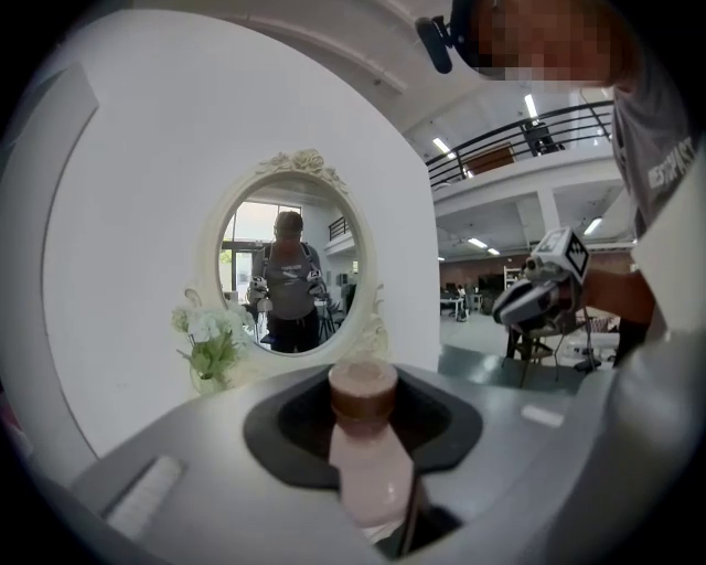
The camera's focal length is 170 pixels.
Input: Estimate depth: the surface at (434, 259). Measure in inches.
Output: About 39.7 in from the camera.
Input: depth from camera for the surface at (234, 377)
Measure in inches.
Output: Somewhere near 14.1 in.
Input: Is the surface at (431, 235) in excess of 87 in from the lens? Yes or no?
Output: no
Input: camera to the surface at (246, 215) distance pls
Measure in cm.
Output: Looks like 40.1 cm.
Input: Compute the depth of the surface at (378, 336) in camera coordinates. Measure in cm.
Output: Maybe 63.8 cm.
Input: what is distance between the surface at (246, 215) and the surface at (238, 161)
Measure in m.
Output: Looks like 0.171 m.
